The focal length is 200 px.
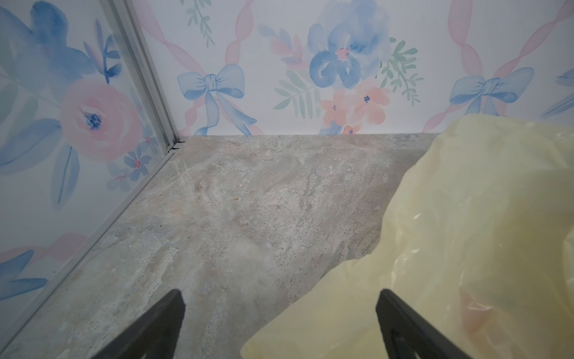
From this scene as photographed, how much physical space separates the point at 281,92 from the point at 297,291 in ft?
1.18

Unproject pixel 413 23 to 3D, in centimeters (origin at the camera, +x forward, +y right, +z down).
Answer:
(35.3, 23.1, -26.3)

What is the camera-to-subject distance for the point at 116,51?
0.35 metres

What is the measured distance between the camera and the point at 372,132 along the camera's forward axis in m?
0.46

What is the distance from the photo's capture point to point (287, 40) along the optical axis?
0.37m

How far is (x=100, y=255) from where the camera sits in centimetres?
22.5

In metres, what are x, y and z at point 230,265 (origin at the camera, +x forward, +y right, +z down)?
(0.207, -0.054, 0.079)

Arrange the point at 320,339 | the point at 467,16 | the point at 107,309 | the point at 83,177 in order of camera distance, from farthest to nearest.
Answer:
the point at 467,16 → the point at 83,177 → the point at 107,309 → the point at 320,339

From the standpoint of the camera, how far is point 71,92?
0.28m

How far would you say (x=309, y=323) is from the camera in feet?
0.54

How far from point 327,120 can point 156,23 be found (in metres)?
0.36

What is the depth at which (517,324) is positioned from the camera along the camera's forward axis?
0.15 meters

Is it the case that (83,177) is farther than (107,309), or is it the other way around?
(83,177)

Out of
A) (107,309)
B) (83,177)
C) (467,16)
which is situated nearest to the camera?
(107,309)

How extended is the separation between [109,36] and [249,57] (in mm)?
230

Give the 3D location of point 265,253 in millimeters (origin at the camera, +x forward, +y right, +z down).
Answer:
(215, -19, 71)

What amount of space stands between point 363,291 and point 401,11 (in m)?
0.42

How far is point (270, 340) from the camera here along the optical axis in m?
0.16

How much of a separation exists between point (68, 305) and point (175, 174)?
0.628 ft

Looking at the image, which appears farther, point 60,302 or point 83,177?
point 83,177

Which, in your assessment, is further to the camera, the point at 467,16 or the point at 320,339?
the point at 467,16

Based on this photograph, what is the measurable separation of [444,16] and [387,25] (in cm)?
9.4

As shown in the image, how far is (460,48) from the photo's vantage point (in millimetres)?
369
